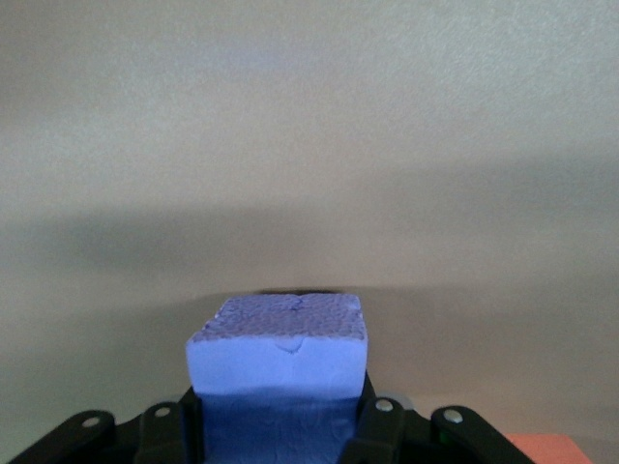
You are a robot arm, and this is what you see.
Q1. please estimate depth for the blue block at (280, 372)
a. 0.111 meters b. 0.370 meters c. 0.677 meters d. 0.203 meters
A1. a.

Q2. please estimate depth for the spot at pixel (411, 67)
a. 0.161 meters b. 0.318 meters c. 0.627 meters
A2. a.

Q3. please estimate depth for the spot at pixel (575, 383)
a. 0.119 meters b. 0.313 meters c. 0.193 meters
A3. c.

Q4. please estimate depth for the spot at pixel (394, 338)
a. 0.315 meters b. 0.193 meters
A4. b.

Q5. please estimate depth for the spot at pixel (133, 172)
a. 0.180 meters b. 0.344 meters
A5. a.

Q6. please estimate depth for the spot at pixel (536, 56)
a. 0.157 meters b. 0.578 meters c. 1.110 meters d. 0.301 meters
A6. a.

